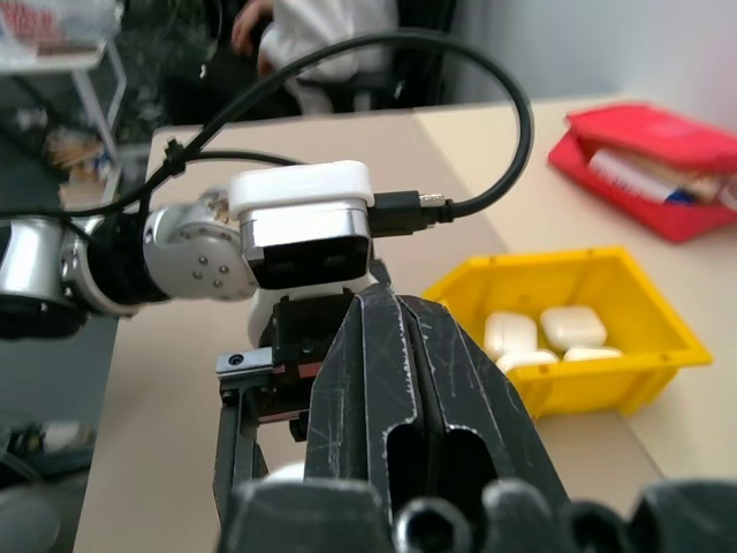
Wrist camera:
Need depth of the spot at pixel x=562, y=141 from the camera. About 26.4 in.
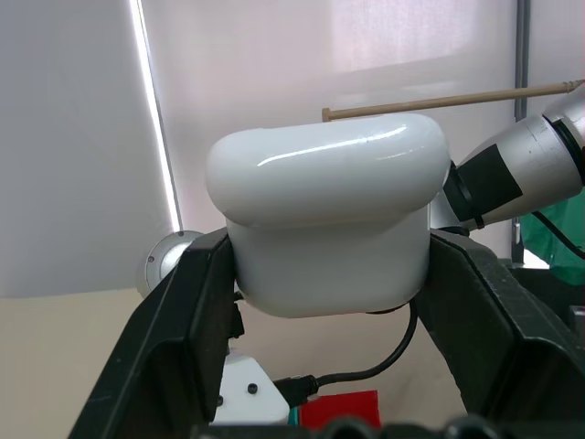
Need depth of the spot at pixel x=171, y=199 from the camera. About 41.3 in.
